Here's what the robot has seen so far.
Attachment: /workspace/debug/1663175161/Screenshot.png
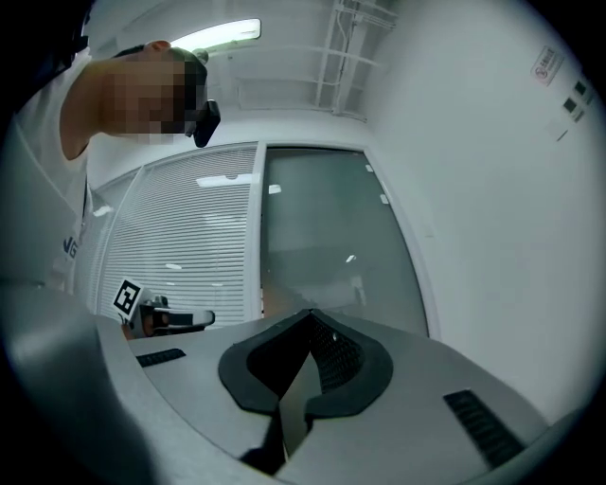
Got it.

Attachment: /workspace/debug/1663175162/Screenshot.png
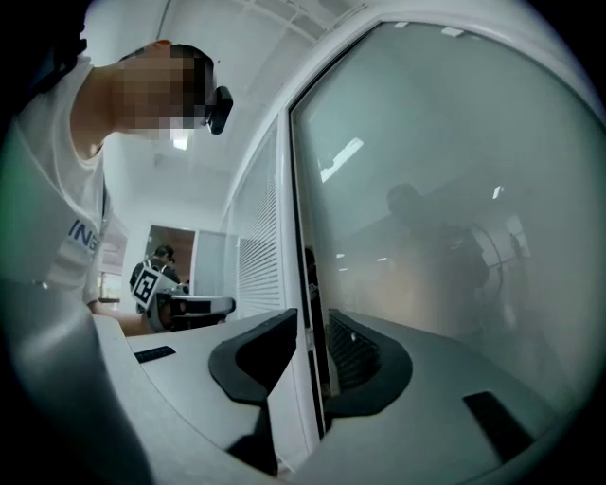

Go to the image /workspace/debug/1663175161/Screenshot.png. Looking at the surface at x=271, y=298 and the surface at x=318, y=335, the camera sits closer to the surface at x=318, y=335.
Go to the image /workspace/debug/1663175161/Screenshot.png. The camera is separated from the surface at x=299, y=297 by five hundred one millimetres.
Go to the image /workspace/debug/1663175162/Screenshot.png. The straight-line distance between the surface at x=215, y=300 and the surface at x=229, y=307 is twenty-seven millimetres.
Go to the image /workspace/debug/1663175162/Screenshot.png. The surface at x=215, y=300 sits two hundred six millimetres from the camera.
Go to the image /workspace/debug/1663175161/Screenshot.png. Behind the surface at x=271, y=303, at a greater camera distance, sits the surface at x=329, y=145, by two hundred ninety-eight millimetres.
